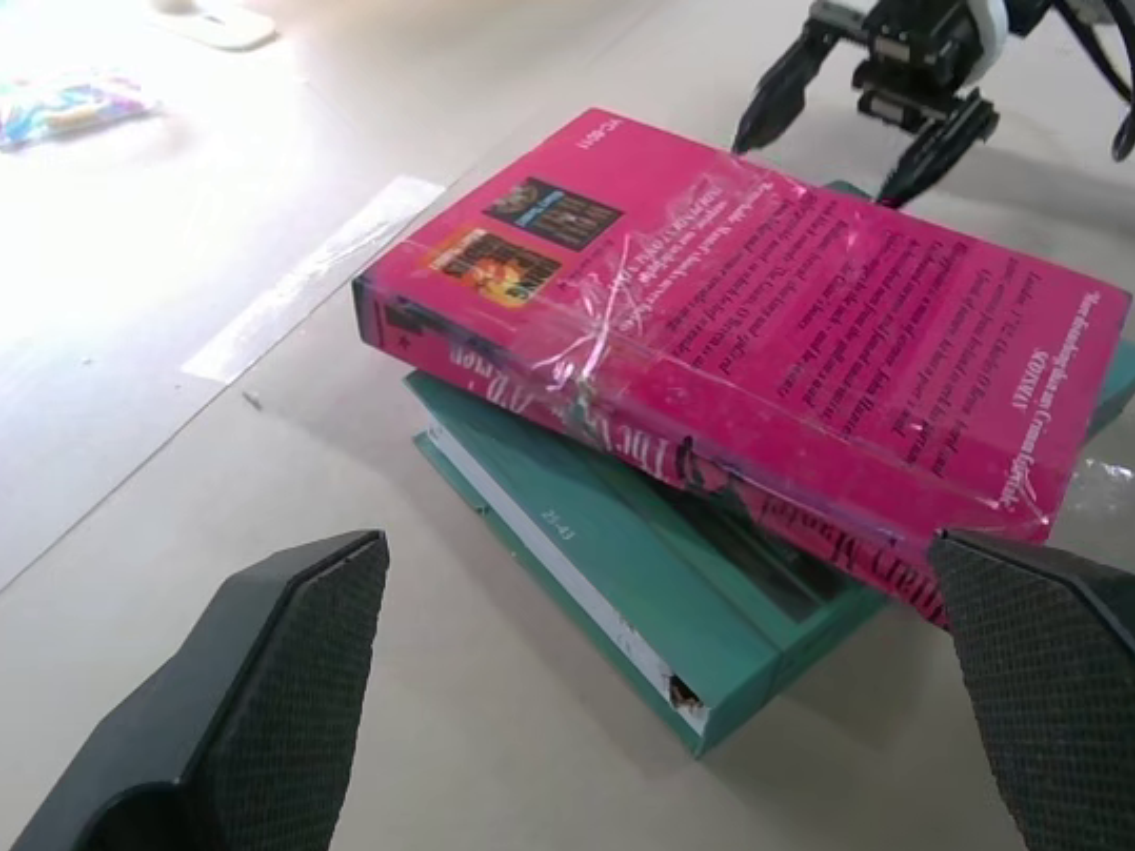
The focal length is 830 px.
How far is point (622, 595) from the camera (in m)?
0.236
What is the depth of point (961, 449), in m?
0.242
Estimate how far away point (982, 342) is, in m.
0.269
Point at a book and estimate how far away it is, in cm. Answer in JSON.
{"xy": [746, 314], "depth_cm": 27.5}
